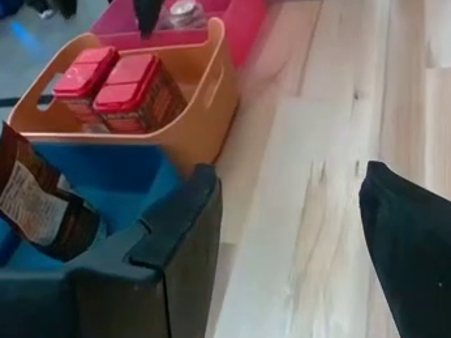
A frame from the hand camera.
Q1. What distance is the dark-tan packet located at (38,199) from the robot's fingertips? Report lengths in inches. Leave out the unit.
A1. 10.8

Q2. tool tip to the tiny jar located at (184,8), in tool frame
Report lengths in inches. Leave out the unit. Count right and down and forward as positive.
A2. [-3.4, -0.1, 15.5]

